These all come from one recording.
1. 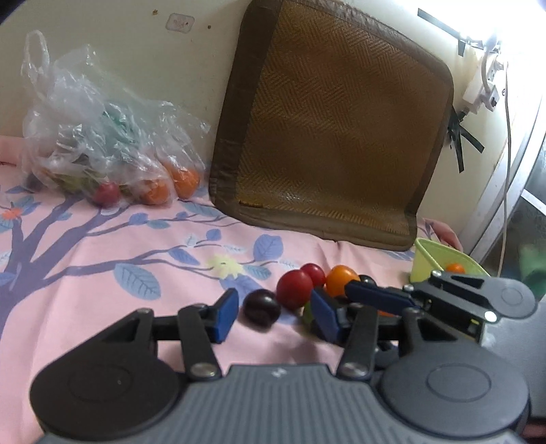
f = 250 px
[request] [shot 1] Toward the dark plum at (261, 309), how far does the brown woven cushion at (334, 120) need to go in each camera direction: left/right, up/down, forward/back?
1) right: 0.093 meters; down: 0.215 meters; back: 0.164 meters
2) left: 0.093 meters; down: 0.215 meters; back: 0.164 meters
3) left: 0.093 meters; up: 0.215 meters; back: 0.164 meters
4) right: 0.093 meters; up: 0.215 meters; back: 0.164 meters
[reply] 2
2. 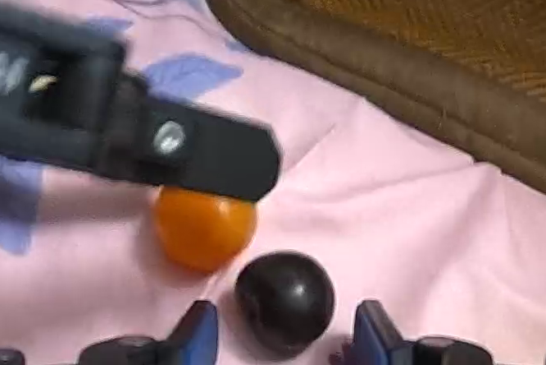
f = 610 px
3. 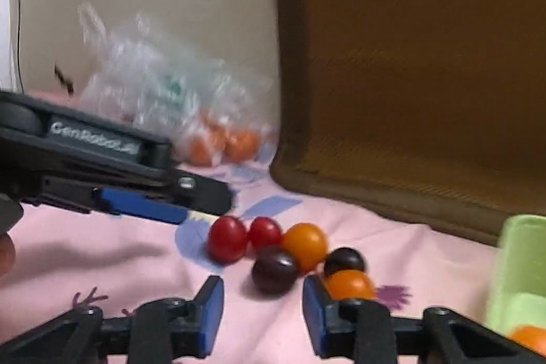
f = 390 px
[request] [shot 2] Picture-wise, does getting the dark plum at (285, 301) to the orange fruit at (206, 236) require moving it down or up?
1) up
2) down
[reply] 1
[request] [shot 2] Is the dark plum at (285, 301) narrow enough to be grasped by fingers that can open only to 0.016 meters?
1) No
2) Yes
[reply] 1
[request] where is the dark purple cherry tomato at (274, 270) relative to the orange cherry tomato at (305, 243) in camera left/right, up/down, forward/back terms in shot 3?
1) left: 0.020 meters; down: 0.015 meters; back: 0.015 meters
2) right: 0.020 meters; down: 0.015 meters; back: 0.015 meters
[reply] 1
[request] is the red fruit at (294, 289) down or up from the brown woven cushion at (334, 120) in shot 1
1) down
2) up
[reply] 1
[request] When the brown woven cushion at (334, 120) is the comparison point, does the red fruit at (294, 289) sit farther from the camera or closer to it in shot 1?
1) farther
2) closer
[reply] 2
